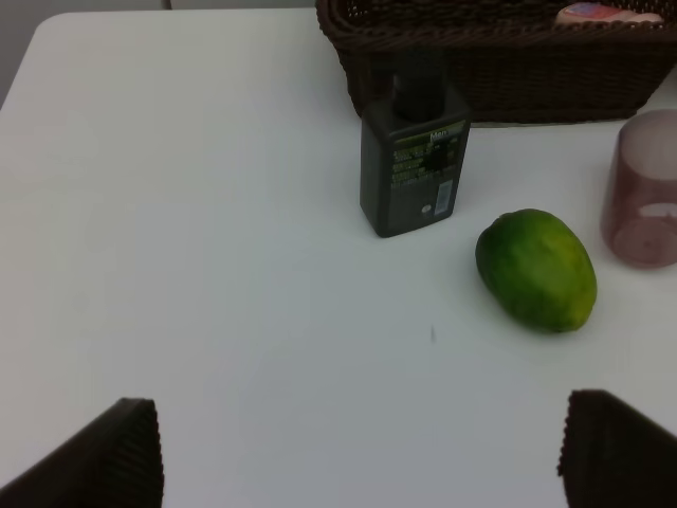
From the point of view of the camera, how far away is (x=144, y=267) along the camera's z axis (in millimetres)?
392

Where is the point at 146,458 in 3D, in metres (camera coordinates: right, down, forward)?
(-0.028, 0.031, 0.096)

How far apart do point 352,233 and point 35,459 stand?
0.699 feet

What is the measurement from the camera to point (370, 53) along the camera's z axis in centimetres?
38.8

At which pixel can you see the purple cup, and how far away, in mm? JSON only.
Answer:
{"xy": [644, 191], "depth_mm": 344}

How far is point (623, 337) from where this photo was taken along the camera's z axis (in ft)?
1.158

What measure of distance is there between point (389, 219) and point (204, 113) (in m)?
0.186

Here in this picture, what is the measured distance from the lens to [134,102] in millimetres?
497

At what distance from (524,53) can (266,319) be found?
0.746ft

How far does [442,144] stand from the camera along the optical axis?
0.345m

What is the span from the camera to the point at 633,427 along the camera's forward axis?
87 millimetres

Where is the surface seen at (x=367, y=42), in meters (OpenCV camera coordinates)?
(0.018, -0.122, 0.381)

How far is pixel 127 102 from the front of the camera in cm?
49.8

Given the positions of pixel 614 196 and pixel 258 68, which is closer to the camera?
pixel 614 196

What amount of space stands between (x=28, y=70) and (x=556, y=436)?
47.8 centimetres

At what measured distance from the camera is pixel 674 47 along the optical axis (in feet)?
1.291
